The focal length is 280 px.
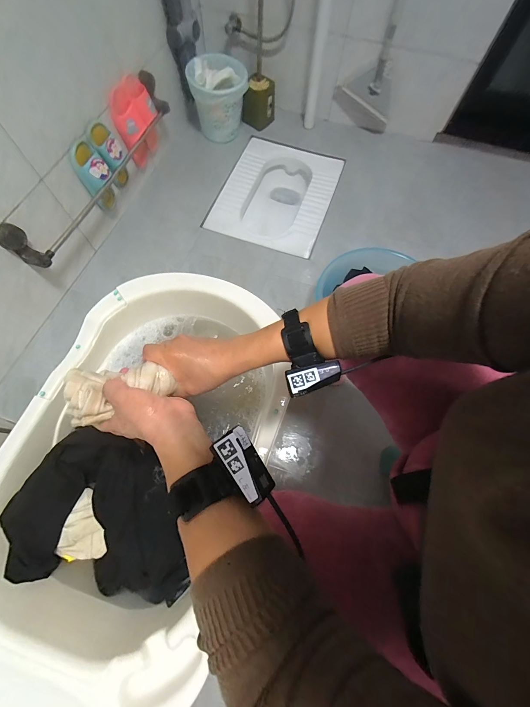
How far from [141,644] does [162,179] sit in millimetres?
1385

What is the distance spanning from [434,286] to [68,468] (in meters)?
0.73

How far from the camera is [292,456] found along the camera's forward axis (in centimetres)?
75.4

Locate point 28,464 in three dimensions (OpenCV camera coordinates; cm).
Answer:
(-47.3, 22.3, 56.2)

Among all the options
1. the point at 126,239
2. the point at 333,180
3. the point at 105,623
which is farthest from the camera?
the point at 333,180

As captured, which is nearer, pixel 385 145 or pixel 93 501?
pixel 93 501

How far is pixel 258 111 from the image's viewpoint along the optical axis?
125.6cm

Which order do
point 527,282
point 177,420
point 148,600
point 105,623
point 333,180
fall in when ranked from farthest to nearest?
1. point 333,180
2. point 148,600
3. point 105,623
4. point 177,420
5. point 527,282

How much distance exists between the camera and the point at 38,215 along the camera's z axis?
29.89 inches

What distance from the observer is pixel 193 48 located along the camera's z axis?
3.576 ft

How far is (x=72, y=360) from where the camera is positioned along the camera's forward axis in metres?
0.65

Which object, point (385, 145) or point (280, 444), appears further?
point (385, 145)

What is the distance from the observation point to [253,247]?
3.435 ft

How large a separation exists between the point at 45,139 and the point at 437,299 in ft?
3.30

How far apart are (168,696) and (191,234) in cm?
120.7

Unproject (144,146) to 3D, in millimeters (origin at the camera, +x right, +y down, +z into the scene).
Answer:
(-441, -754, 1031)

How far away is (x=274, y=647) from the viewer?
0.624 ft

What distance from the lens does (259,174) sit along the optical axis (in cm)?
125.9

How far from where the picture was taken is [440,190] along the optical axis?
1.26 meters

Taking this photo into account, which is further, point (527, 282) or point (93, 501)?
point (93, 501)

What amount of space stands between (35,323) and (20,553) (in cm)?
62.0

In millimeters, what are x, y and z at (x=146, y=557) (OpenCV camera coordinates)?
(-246, 424, 581)

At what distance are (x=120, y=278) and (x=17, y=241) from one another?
10.86 inches
